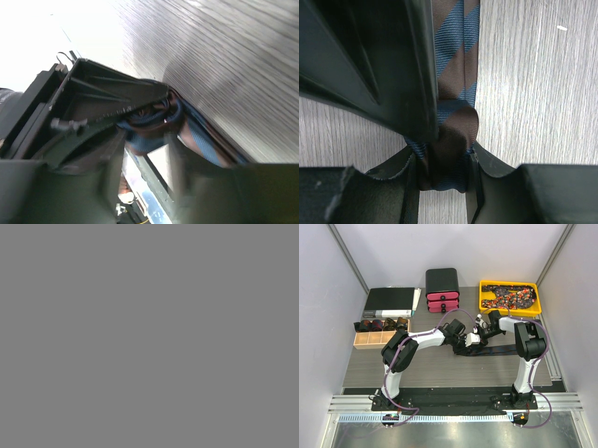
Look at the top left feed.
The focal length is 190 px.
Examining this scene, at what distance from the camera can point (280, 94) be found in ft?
0.281

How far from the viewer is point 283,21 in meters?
0.072

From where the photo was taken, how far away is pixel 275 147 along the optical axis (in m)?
0.101

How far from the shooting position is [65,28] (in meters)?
0.505

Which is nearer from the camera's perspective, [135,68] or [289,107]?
[289,107]

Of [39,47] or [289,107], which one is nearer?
[289,107]

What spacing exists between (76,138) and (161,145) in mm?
68

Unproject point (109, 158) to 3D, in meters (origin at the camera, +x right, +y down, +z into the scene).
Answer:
(-0.018, 0.021, 0.088)

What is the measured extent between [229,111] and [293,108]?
0.038 meters

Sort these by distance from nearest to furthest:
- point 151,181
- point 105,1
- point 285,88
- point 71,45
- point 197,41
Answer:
point 285,88
point 197,41
point 105,1
point 151,181
point 71,45

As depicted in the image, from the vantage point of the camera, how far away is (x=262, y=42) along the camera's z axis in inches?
3.25

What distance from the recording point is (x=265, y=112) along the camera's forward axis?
9.7cm

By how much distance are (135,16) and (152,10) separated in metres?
0.030

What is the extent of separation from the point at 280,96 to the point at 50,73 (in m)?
0.154

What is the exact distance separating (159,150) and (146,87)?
0.138 meters

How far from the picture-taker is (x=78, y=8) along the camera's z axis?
0.314 meters

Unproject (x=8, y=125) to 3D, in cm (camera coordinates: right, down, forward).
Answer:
(-8.6, 0.9, 11.6)

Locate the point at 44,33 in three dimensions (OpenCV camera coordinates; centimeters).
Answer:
(-40.8, -30.4, 73.1)

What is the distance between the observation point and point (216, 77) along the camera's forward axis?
0.115m

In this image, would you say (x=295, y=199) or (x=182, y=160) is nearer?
(x=295, y=199)

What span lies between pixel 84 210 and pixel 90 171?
0.013 meters

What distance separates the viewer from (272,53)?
0.081 meters

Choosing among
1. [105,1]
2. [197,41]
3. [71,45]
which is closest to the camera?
[197,41]
